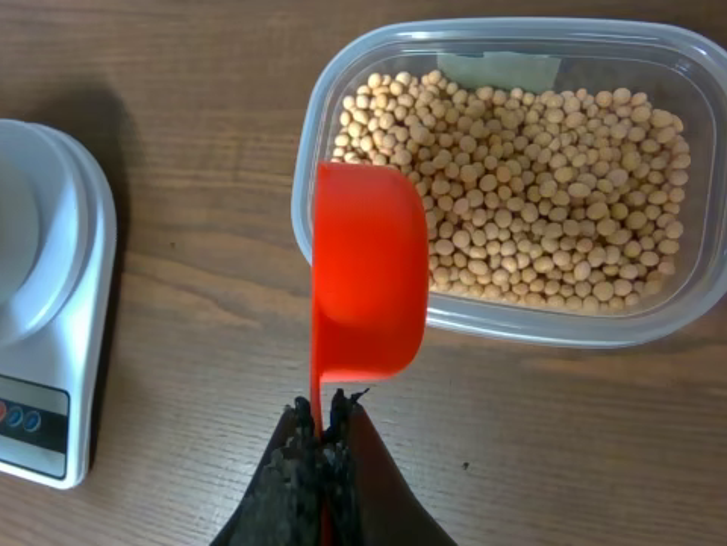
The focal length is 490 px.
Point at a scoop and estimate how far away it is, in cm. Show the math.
Position in the image: (370, 251)
Edges: (312, 296), (425, 297)
Apparent size = √((425 − 312)² + (297 − 296)²) = 113 px
True size ≈ 2.3 cm
Distance = focal length × true size ÷ apparent size = 490 × 2.3 ÷ 113 = 10.0 cm
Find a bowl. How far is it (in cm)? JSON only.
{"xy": [656, 59], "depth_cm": 17.8}
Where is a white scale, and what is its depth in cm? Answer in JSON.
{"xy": [0, 370], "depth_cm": 30.6}
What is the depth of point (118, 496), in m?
0.298
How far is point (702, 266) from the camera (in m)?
0.167
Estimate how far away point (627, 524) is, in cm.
22.2
